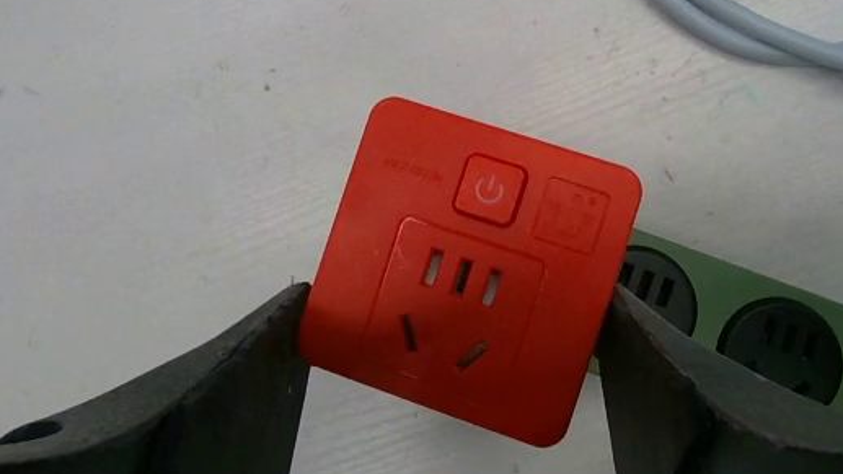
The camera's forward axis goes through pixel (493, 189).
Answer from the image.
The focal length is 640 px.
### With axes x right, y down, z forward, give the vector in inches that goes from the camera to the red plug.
(-0.2, 0.8, 4.9)

